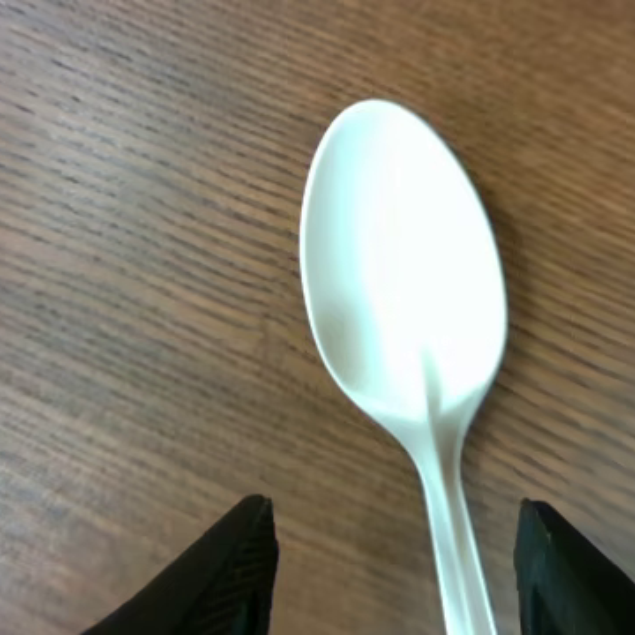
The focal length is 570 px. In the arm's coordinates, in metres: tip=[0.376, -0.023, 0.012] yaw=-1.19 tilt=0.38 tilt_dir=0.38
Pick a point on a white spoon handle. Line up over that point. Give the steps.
White spoon handle: pixel (454, 549)
Where the gripper would land: (394, 476)
Gap right in the image ≈ 0.013 m
Gap up in the image ≈ -0.014 m
Image right, in the arm's axes = (cos(yaw), sin(yaw)) = (cos(-1.19), sin(-1.19)) = (0.372, -0.928)
Image up, in the arm's axes = (-sin(yaw), cos(yaw)) = (0.928, 0.372)
Move = gap right × image right + gap up × image up = 0.013 × (0.372, -0.928) + (-0.014) × (0.928, 0.372) = (-0.008, -0.017) m
Target = tip + move = (0.376, -0.023) + (-0.008, -0.017) = (0.368, -0.040) m
Length of the move = √((-0.008)² + (-0.017)²) = 0.019 m
Lined up before the move (within 0.02 m)? 0.019 < 0.02, so yes
